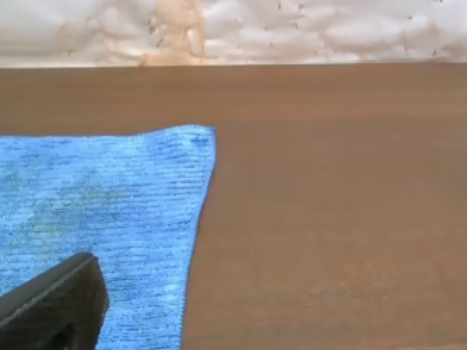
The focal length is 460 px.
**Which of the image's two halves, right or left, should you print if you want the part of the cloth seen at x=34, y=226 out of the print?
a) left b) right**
b) right

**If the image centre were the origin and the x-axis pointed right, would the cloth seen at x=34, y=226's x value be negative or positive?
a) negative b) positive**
a) negative

